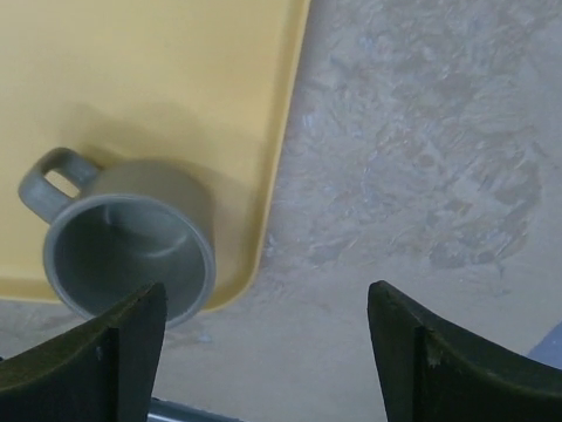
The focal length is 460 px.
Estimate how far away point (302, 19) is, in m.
0.178
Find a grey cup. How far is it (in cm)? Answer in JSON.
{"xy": [136, 227], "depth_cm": 22.2}
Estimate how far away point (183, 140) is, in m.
0.210
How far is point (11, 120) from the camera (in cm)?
19.8
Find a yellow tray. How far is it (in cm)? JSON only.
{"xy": [115, 56], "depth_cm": 18.9}
